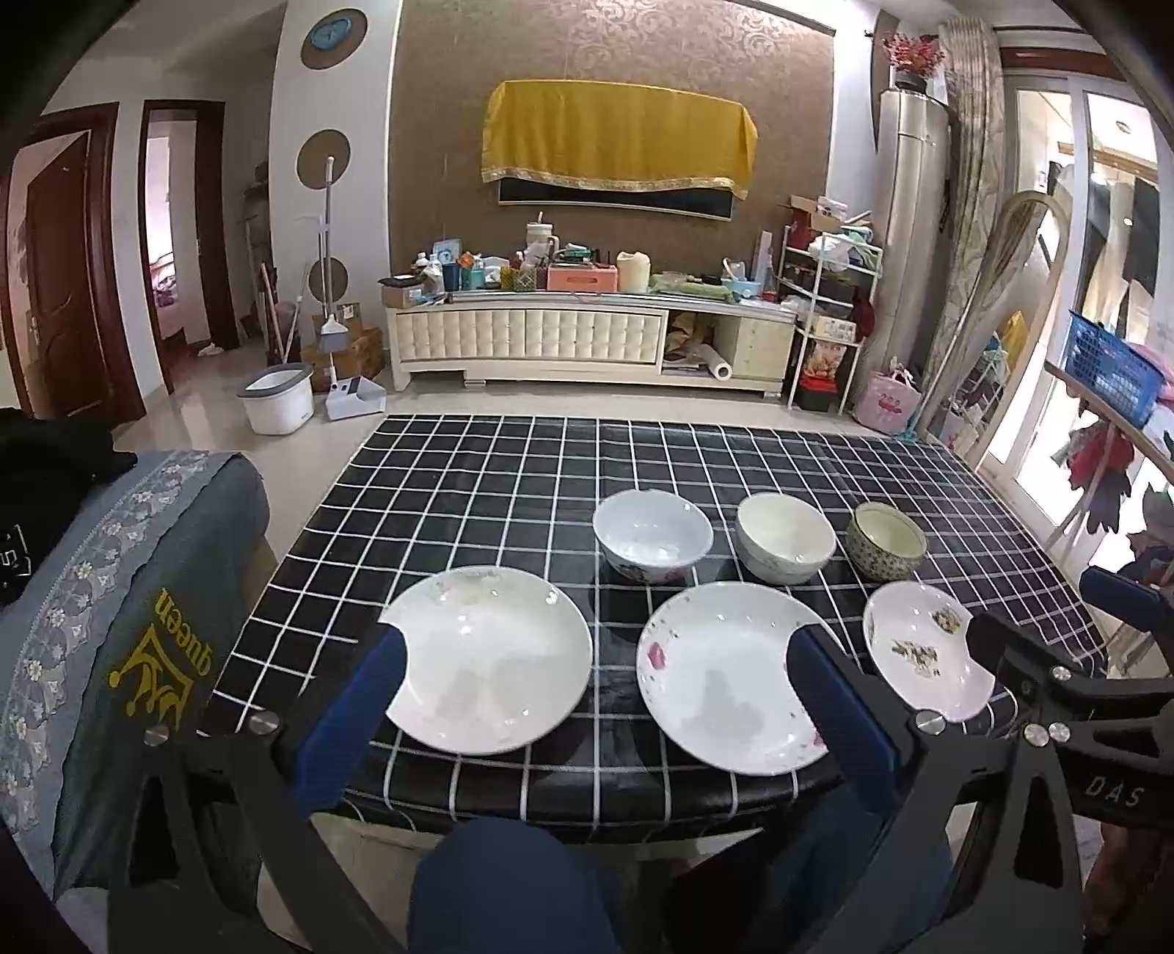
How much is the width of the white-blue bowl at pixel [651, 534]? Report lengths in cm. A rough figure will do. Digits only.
11
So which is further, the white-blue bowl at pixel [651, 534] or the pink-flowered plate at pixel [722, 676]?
white-blue bowl
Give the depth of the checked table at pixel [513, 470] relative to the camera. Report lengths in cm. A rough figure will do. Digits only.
58
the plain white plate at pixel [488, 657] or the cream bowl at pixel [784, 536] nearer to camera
plain white plate
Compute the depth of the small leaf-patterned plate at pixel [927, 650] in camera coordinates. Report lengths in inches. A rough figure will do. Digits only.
14
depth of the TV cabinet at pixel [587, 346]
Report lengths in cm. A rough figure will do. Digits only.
175
